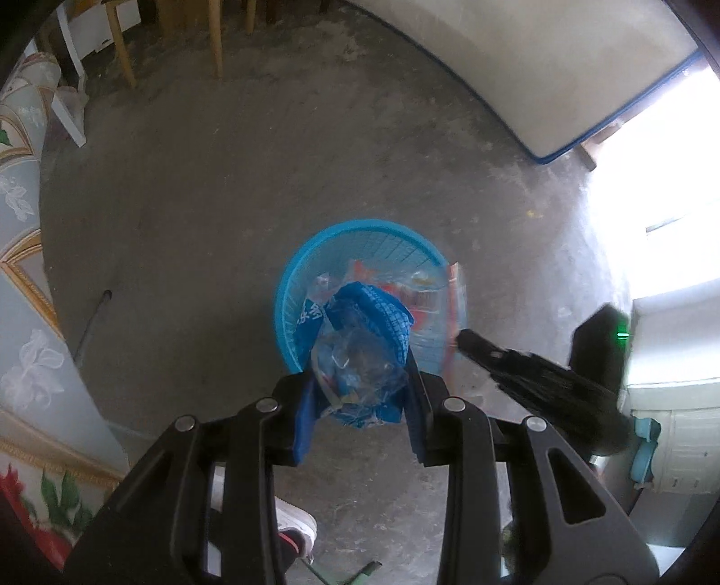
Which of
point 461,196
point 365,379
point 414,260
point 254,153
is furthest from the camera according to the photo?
point 461,196

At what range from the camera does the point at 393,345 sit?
104 millimetres

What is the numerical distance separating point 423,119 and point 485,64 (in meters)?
0.413

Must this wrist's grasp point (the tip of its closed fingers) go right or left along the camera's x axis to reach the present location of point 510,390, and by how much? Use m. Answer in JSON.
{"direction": "right", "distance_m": 0.096}

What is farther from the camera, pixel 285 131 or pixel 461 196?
pixel 461 196

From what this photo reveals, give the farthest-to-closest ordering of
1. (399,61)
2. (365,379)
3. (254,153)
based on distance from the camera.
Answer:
(399,61), (254,153), (365,379)

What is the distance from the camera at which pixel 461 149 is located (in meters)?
0.723

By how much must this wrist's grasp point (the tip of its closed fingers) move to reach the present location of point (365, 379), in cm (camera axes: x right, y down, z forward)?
(0.2, 0.0, -3.1)

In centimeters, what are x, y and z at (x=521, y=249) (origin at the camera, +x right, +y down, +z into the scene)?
(46.5, -10.6, 70.6)

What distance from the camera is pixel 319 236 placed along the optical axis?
0.339 m

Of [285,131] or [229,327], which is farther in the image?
[285,131]

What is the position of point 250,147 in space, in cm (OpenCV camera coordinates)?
(-26.2, -32.8, 55.7)

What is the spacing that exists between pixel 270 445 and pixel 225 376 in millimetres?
476

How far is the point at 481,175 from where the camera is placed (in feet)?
2.367

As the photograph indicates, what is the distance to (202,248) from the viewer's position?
490 millimetres

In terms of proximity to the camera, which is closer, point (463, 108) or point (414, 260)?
point (414, 260)

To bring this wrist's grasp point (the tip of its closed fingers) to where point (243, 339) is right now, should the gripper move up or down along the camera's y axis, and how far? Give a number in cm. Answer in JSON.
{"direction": "down", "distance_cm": 6.4}

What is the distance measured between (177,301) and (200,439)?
510 mm

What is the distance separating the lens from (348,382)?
99mm

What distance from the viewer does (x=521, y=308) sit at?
666 mm

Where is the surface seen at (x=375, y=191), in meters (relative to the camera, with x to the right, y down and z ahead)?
(0.031, -0.220, 0.613)

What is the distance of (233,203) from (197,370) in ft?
1.140

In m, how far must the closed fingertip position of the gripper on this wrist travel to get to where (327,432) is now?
0.442

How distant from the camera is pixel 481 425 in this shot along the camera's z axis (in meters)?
0.066

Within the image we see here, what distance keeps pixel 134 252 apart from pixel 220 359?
1.017 feet

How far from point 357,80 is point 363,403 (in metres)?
0.901

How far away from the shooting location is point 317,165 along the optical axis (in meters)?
0.588
